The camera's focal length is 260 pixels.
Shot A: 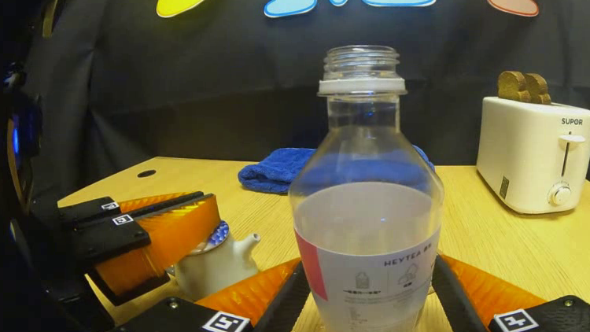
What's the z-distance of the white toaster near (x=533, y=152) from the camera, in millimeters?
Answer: Roughly 174 mm
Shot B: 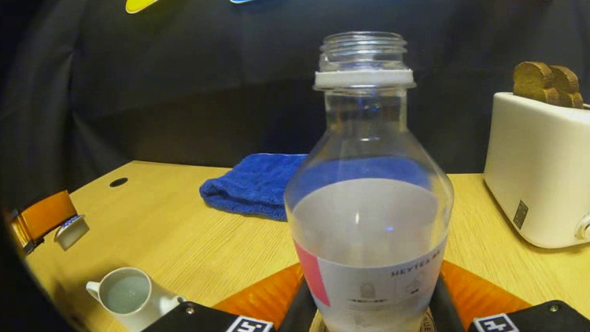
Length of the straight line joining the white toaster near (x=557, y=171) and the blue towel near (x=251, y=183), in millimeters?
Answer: Roughly 339 mm
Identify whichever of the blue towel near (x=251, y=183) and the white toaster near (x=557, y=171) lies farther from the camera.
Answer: The blue towel
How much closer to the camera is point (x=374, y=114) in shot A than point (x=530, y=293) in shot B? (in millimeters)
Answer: 26 mm
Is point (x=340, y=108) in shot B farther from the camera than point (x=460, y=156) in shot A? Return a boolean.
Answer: False
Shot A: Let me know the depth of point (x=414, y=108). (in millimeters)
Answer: Roughly 401 mm
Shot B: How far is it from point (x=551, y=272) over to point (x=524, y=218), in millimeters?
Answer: Roughly 72 mm
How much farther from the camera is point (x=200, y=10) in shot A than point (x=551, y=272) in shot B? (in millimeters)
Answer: 365 mm
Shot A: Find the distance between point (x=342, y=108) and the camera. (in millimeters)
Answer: Roughly 79 mm
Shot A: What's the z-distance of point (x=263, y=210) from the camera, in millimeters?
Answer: Roughly 336 mm
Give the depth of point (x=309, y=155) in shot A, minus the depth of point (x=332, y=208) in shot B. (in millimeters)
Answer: 380 mm
